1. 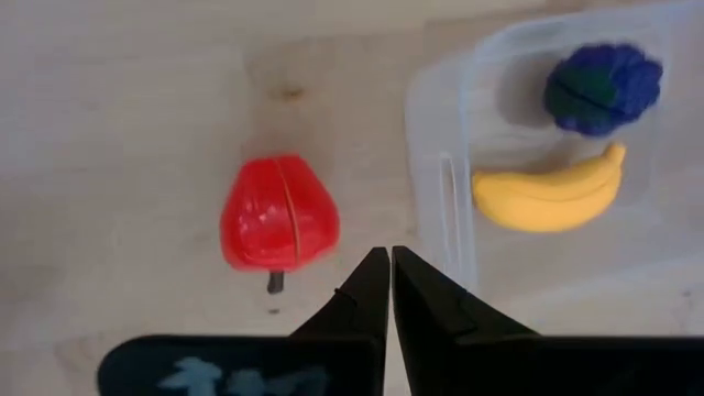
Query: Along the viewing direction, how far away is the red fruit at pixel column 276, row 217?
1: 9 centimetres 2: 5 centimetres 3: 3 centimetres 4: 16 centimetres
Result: 4
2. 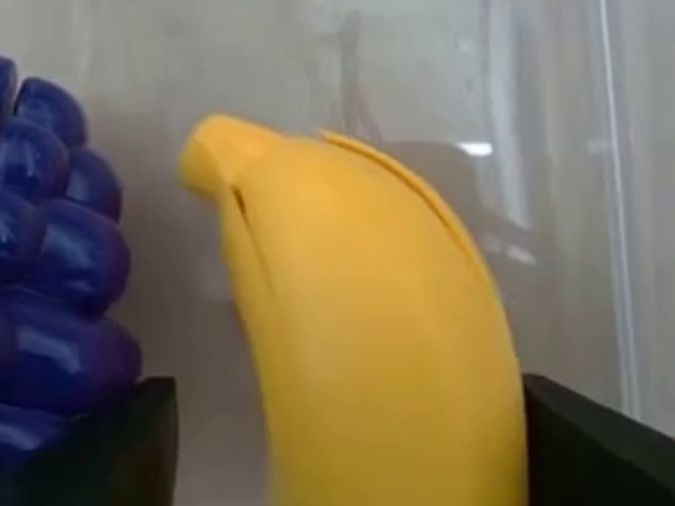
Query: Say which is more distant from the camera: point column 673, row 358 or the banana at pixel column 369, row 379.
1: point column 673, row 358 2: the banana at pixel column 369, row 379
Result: 1
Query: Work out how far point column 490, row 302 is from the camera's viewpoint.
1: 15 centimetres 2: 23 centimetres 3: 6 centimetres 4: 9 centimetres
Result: 4
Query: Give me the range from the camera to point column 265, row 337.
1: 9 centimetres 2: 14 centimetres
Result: 1
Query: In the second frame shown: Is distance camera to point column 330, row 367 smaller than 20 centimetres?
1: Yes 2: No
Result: 1
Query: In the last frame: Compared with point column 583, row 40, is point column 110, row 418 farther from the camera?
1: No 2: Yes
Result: 1
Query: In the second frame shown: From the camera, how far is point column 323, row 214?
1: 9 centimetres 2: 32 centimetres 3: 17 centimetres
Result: 1
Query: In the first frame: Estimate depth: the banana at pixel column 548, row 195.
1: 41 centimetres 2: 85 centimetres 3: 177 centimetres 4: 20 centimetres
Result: 4
